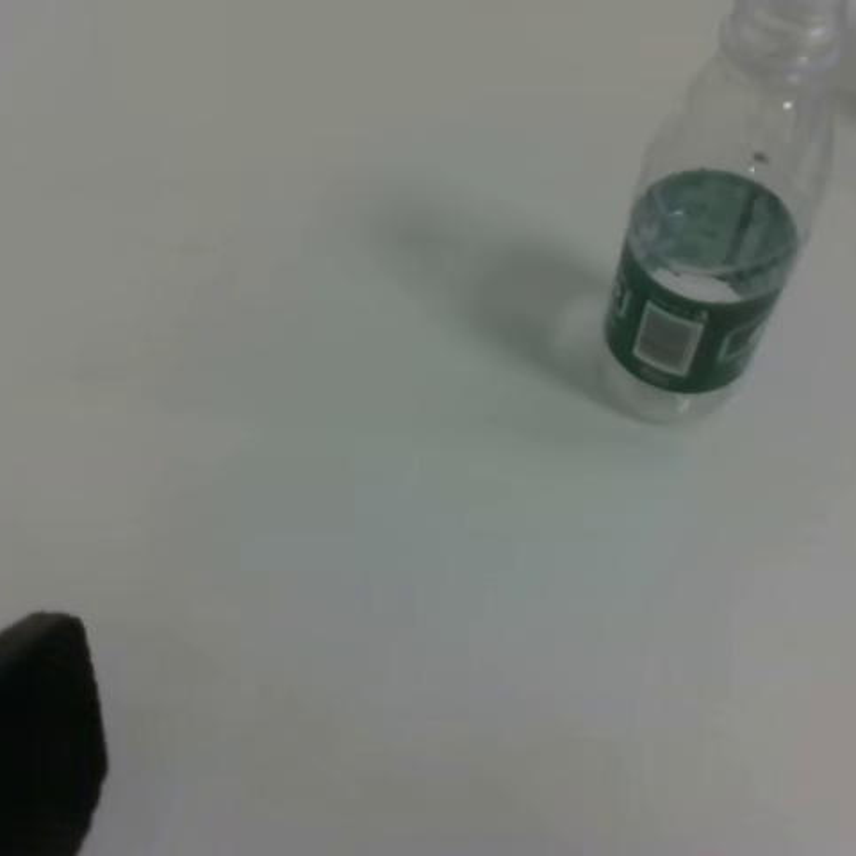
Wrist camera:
If the goal is to get the bottle located at (737, 173) nearer the photo's vertical midline, should I tap its left or right side? Answer: Right
Gust hitting the bottle located at (737, 173) on its centre-facing side: would it move left or right in the photo? Answer: Right
